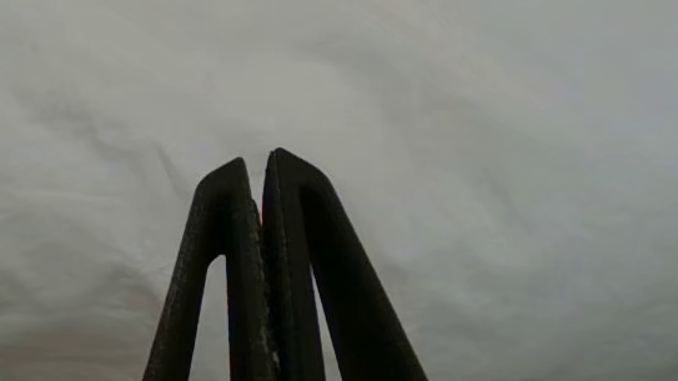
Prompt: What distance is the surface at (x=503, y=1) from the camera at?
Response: 0.414 m

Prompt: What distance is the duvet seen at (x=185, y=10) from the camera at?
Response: 0.375 m

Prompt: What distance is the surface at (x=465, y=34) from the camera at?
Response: 0.399 m

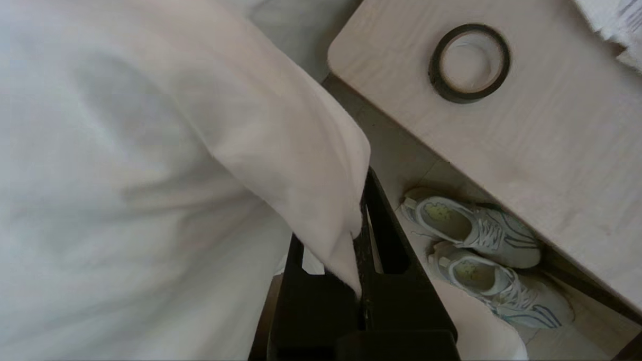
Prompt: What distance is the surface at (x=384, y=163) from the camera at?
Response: 0.866 m

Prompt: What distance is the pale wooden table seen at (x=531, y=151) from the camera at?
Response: 0.303 m

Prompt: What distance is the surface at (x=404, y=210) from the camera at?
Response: 0.858 m

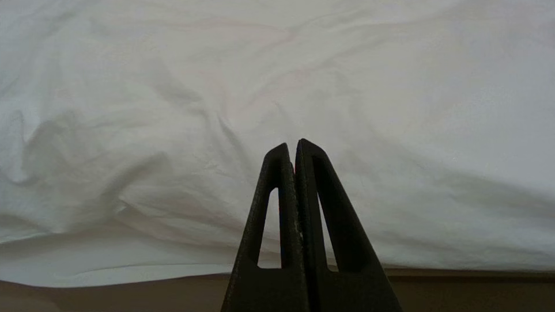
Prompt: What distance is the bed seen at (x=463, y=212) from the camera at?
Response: 0.367 m

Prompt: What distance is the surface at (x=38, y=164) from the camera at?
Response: 0.371 m

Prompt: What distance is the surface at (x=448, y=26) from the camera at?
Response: 0.455 m

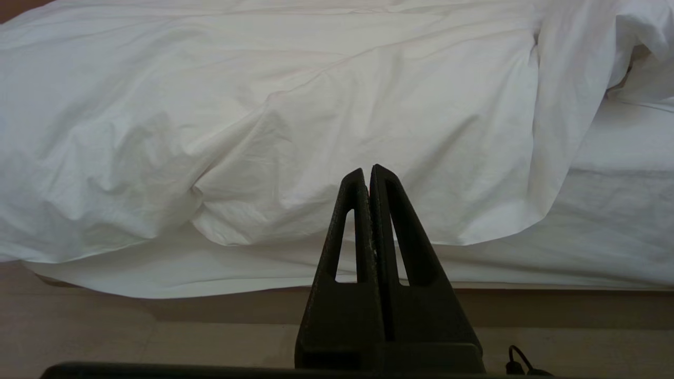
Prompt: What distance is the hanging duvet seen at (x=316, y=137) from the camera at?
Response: 0.358 m

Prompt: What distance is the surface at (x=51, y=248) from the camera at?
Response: 0.411 m

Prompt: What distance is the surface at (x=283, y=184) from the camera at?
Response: 0.356 m

